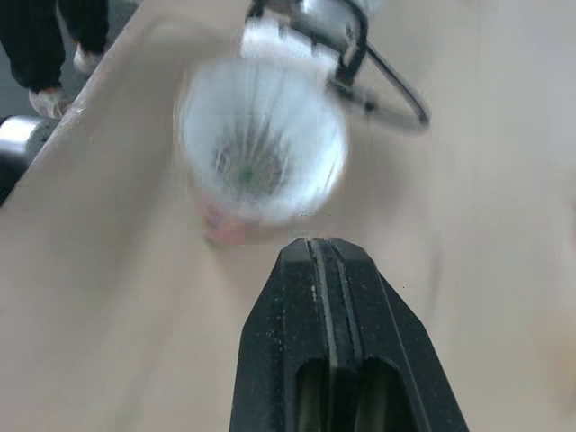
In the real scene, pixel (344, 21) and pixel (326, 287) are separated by 23.3 centimetres, point to point.
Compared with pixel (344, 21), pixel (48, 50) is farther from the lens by 68.7 centimetres.
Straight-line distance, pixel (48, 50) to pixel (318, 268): 116.2 centimetres.
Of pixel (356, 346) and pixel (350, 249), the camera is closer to pixel (356, 346).
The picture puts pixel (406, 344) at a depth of 6.1 centimetres.
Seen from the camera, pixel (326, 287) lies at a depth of 6.7 centimetres.
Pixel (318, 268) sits 7.1 centimetres from the camera.
